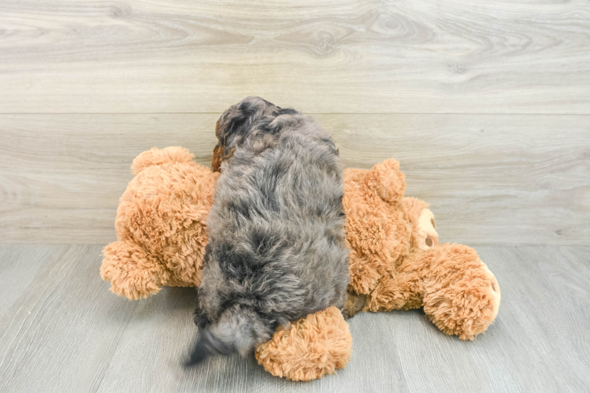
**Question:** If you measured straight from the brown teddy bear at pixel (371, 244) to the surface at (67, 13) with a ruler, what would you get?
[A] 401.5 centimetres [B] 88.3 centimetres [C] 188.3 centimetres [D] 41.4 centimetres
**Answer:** [D]

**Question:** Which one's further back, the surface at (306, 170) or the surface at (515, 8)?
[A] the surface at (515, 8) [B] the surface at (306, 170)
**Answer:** [A]

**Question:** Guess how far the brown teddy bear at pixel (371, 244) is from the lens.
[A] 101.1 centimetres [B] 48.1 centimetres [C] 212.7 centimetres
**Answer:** [B]

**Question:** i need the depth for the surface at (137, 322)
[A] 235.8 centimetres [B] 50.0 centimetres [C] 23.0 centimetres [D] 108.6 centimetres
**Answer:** [B]

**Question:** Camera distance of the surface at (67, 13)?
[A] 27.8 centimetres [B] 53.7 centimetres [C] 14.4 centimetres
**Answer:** [B]

